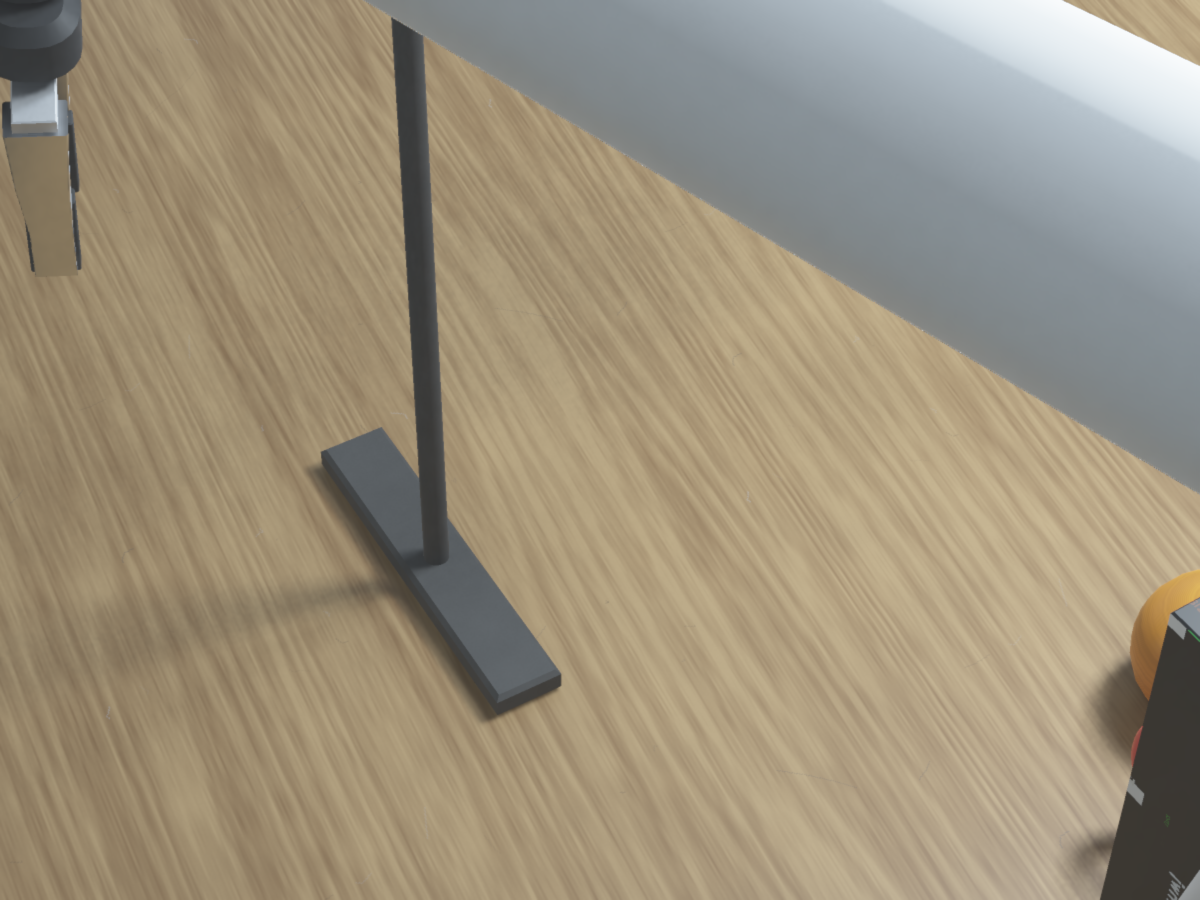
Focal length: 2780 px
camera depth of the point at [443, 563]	116.8 centimetres
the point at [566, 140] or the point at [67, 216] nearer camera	the point at [67, 216]
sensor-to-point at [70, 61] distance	91.3 centimetres
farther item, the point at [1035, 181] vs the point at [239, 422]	the point at [239, 422]
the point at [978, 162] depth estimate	53.6 centimetres
